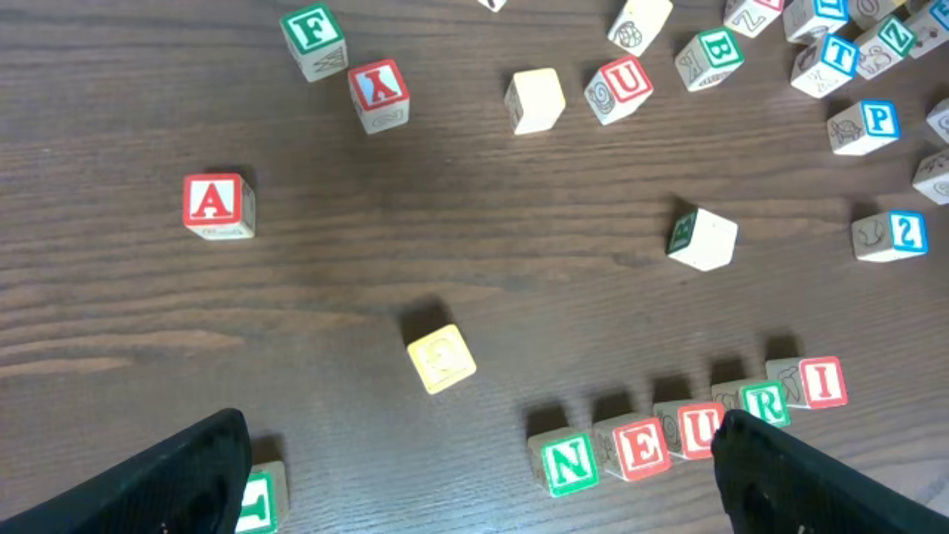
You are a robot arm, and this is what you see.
If a crop mistakenly cut the pale cube located at (891,239) out of the photo, which half was kept, left or right?
left
Tap the yellow-faced cube located at (442,361) on its side nearest the pale cube located at (891,239). Does it scoot left or right as the camera sees it?
left
